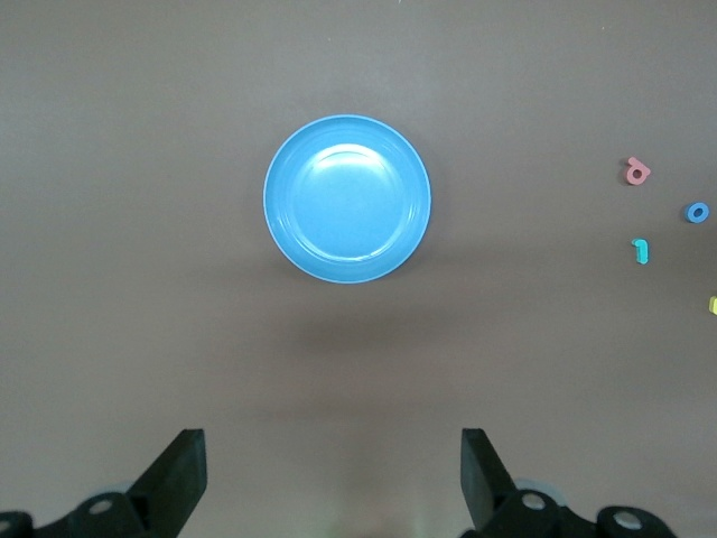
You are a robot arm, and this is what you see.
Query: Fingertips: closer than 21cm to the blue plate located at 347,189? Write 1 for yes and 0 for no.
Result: 0
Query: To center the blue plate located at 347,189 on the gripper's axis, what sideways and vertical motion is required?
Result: left 0.7cm; up 13.1cm
